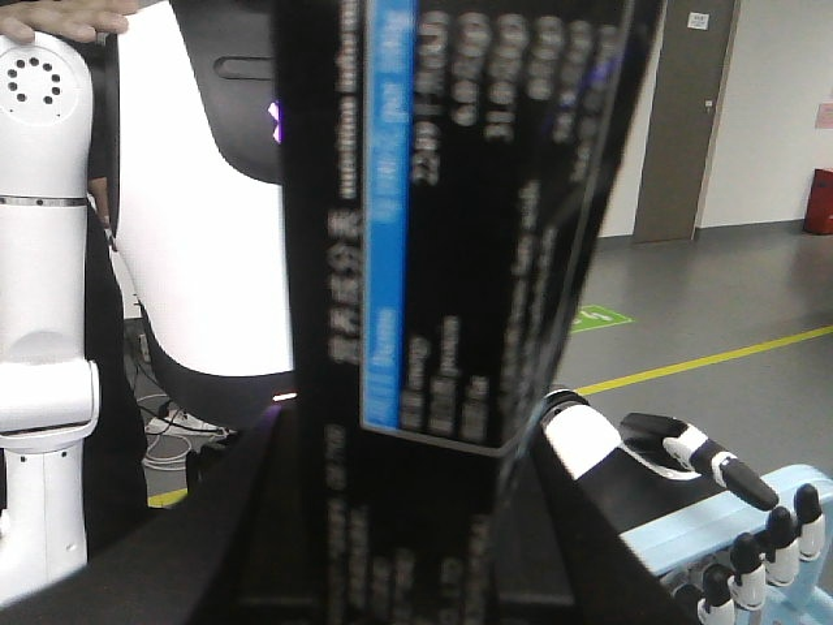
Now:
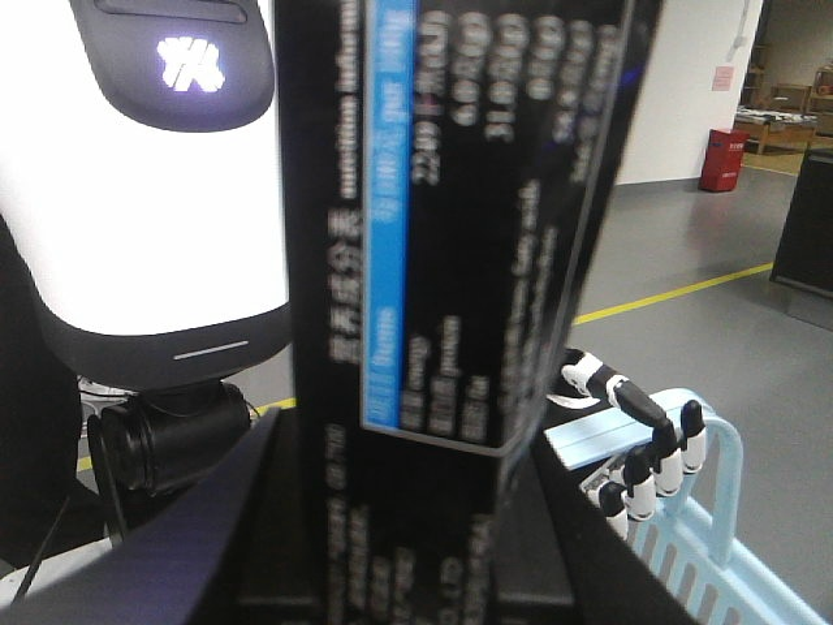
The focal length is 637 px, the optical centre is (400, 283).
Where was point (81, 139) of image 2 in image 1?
[199, 194]
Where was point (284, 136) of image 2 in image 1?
on the gripper
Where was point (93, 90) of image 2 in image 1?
[212, 150]
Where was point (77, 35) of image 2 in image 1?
[199, 101]
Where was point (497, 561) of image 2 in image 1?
on the gripper
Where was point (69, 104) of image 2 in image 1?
[190, 163]
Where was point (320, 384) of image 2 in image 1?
on the gripper
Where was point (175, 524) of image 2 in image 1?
on the gripper
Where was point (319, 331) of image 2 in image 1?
on the gripper
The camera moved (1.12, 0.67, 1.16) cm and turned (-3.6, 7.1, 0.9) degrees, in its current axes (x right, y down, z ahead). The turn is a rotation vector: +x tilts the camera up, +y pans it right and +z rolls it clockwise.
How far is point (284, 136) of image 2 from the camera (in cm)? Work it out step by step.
In image 1: it moves with the camera, so can't triangulate
Estimated depth: about 6.0 cm
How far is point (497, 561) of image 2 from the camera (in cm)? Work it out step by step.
In image 1: it moves with the camera, so can't triangulate
Estimated depth: about 7.5 cm
